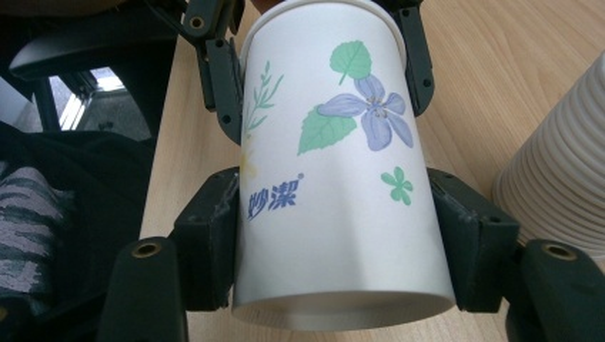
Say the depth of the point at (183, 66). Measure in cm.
30.9 cm

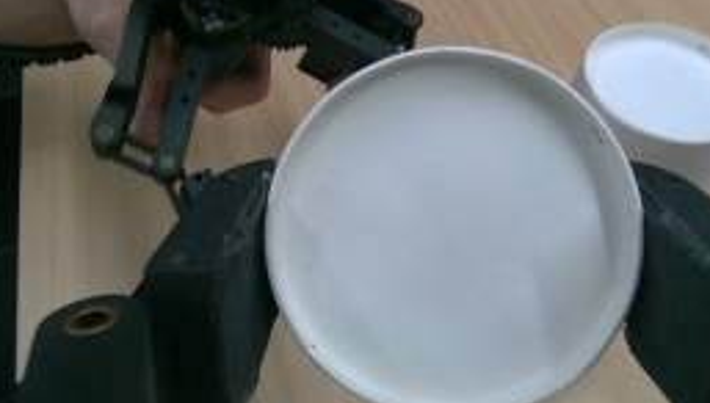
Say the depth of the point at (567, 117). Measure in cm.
8.6 cm

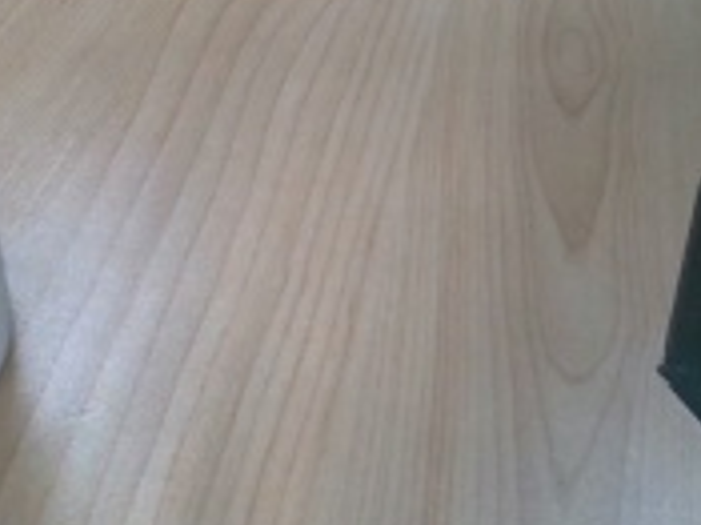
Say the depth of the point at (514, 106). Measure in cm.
28.3 cm

